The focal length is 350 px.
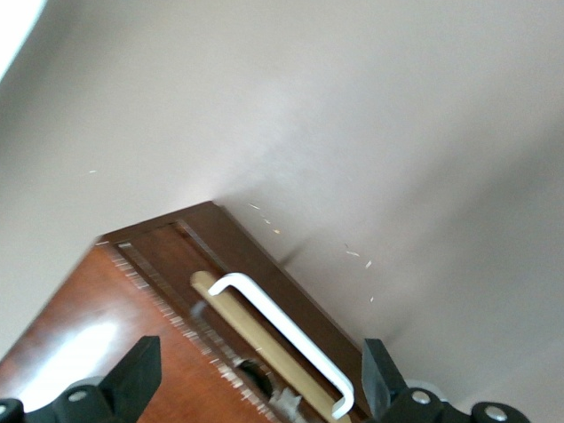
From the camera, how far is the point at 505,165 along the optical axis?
38.1 cm

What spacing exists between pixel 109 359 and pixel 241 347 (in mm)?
110

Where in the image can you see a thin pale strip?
(264, 350)

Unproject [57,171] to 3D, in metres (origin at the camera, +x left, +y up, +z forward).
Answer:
(0.336, 0.060, 0.513)

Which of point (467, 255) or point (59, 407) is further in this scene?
point (467, 255)

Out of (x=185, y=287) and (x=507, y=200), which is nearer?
(x=185, y=287)

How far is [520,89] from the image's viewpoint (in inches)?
14.40

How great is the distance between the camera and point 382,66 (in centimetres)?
39.2

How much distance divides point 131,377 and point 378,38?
1.321ft

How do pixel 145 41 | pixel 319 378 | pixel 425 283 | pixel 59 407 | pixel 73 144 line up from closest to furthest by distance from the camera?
1. pixel 59 407
2. pixel 319 378
3. pixel 425 283
4. pixel 145 41
5. pixel 73 144

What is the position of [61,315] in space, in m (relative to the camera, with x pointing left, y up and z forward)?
(0.186, -0.088, 0.289)

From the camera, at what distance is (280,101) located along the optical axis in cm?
42.4

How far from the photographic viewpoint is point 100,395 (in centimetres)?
10.7

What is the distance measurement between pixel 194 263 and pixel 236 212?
5.65 inches

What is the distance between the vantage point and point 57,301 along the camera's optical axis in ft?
0.942

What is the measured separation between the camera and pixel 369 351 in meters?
0.134

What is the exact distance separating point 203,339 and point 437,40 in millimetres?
384

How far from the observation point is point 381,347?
13.6 cm

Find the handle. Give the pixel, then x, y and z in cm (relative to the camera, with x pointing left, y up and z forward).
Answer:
(289, 329), at (-0.7, -10.4, 30.3)
